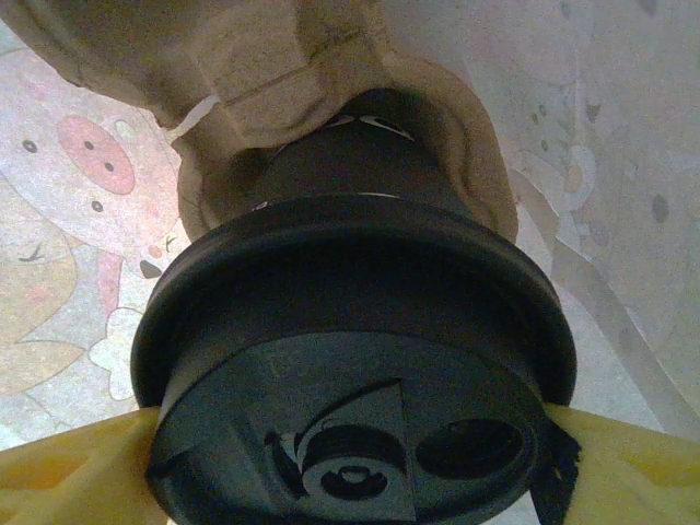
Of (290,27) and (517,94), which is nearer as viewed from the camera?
(290,27)

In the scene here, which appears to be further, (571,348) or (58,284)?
(58,284)

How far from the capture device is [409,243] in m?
0.068

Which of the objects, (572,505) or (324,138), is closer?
(572,505)

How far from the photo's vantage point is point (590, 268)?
219 mm

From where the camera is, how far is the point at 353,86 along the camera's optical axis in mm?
118

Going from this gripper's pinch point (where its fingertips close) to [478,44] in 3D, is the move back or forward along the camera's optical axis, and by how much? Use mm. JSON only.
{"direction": "forward", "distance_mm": 58}

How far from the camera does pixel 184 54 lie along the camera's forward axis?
0.381 feet

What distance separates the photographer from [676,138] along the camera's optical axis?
0.569ft

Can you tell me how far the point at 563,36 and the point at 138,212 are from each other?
7.33 inches

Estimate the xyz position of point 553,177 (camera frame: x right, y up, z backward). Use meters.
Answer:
(0.091, 0.037, -0.185)

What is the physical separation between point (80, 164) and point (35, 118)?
0.022 m

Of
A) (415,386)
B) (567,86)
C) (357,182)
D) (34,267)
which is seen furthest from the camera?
(34,267)

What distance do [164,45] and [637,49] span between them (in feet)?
0.519

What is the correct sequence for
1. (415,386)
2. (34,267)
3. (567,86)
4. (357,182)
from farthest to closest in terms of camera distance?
(34,267) > (567,86) > (357,182) > (415,386)

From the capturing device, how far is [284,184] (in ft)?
0.345

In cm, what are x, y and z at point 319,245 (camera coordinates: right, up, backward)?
(-0.4, 0.3, -6.9)

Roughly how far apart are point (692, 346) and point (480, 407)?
0.886ft

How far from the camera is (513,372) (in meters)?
0.066

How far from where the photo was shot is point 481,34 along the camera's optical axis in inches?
5.85

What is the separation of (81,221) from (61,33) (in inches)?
4.41

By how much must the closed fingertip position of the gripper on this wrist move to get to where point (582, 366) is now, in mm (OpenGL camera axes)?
(152, -32, -183)

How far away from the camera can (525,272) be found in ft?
0.236

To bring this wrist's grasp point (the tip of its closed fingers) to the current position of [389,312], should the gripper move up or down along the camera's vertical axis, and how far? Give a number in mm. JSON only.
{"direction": "up", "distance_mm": 28}

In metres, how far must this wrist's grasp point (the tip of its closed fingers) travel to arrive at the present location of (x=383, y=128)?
0.080

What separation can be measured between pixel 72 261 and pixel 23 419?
5.43 inches

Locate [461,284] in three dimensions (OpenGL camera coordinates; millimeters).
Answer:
(19, -3, -71)
